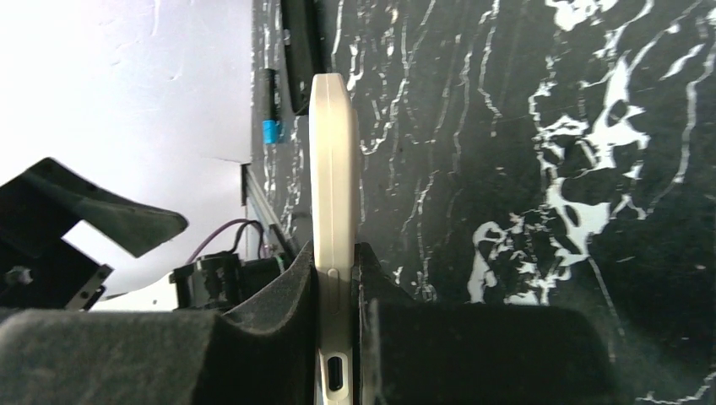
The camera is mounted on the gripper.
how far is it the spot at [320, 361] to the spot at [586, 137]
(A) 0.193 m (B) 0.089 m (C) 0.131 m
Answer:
(C) 0.131 m
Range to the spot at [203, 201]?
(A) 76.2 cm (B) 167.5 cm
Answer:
(A) 76.2 cm
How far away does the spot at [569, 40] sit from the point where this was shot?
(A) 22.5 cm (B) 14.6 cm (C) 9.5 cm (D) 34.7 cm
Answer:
(B) 14.6 cm
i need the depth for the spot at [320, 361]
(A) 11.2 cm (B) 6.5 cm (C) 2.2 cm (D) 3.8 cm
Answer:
(A) 11.2 cm
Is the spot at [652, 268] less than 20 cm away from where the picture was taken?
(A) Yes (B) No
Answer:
(A) Yes
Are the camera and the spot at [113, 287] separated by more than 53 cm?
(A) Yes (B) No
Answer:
(A) Yes
